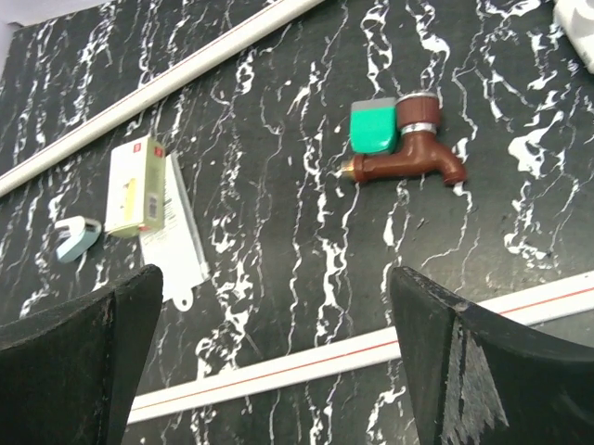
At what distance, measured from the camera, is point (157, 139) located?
0.523 meters

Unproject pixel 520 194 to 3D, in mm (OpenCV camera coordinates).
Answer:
(181, -23, 325)

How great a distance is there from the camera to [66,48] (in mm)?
672

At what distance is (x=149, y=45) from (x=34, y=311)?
16.10 inches

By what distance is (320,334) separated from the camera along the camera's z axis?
1.213 feet

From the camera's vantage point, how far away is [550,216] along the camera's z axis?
0.312 m

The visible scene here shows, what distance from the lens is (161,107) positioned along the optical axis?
1.756 ft

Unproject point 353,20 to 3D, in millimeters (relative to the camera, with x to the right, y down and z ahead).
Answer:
(61, -218, 434)

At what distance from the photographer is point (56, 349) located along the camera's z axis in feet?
0.267

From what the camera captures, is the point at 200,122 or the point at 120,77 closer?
the point at 200,122

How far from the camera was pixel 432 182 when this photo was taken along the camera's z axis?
0.357 meters

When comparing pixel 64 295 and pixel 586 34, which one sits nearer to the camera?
pixel 586 34

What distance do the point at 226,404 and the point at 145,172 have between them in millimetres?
269

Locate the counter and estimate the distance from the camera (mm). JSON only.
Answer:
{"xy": [273, 185], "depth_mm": 429}

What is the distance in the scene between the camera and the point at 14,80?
0.724 meters

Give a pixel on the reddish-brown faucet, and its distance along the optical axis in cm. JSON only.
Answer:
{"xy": [407, 153], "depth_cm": 35.0}

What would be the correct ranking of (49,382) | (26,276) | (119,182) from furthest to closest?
1. (26,276)
2. (119,182)
3. (49,382)

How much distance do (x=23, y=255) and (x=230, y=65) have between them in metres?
0.417

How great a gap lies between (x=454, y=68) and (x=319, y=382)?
0.314m
